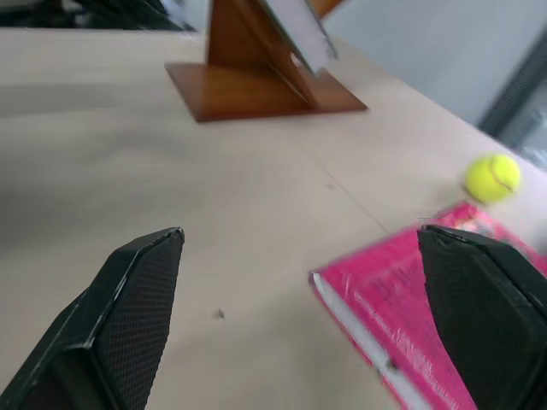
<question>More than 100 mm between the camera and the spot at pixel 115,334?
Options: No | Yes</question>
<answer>No</answer>
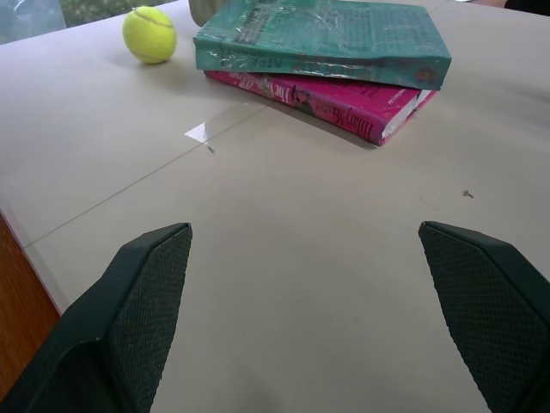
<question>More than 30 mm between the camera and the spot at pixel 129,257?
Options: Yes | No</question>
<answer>Yes</answer>
